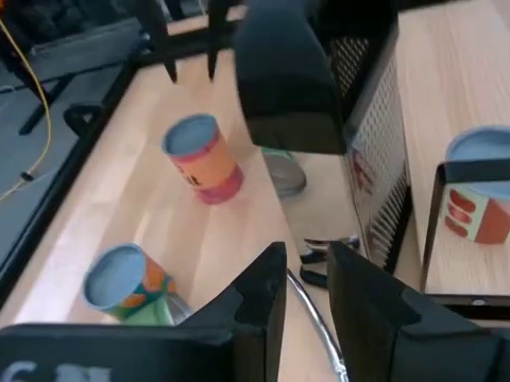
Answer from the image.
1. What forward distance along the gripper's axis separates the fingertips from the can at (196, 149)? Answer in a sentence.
The along-axis distance from the fingertips to the can at (196, 149) works out to 25.4 cm.
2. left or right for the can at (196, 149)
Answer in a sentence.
The side of the gripper that the can at (196, 149) is on is the left.
